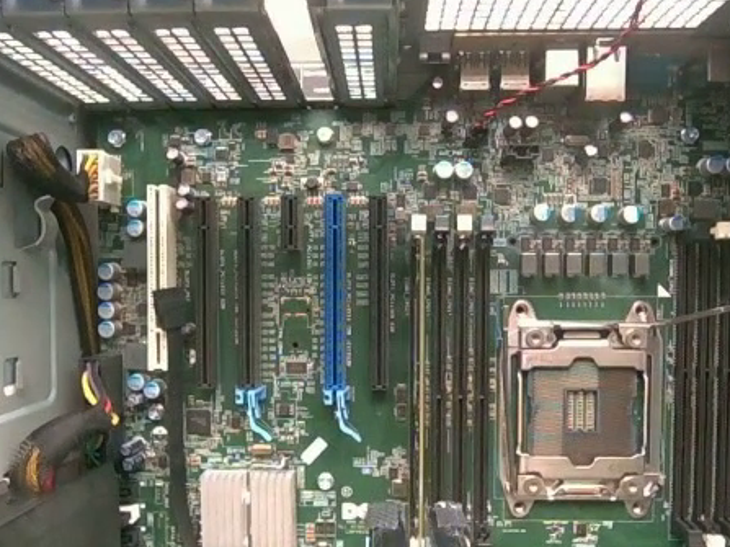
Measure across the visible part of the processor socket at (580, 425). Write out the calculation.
Actual span ≈ 8.4 cm
Edge pixels: (580, 322), (580, 500)
Span in pixels = 500 - 322 = 178 px
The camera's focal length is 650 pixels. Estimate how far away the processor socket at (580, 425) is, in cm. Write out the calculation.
Depth = focal length · actual span / span in pixels = 650 · 8.4 / 178 = 30.7 cm
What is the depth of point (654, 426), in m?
0.30
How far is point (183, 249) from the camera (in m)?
0.31
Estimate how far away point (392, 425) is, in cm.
30.7
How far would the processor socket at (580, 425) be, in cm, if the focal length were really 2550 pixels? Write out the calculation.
Depth = focal length · actual span / span in pixels = 2550 · 8.4 / 178 = 120.3 cm
